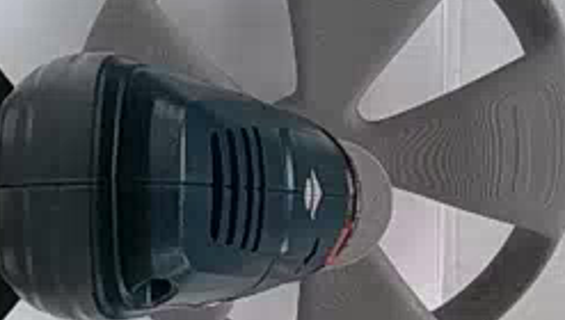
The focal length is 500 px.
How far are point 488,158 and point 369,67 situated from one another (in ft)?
0.26

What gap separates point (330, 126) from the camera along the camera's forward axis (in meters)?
0.28

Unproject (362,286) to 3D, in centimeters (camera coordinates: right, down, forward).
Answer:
(4.6, 7.4, 28.6)

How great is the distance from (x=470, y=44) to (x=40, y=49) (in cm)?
77.6

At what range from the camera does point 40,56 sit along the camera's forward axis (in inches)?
13.42

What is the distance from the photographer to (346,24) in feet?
0.84

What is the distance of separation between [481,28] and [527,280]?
727 millimetres

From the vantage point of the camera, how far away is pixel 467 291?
30.9 centimetres

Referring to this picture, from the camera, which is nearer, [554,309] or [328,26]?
[328,26]

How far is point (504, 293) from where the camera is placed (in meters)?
0.29

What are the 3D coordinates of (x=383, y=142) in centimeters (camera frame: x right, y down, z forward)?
(5.6, -0.9, 28.1)

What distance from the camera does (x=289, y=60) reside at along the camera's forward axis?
1.155 feet

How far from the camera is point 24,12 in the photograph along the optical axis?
333 mm

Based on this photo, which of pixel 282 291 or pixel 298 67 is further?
pixel 282 291

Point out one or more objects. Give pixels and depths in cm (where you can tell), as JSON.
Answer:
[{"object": "wheel", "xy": [486, 147], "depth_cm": 26.4}, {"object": "teal drill", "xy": [225, 188]}]

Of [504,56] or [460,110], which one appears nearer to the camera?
[460,110]

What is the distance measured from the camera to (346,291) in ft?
0.94

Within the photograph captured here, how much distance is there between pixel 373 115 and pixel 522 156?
0.366 feet
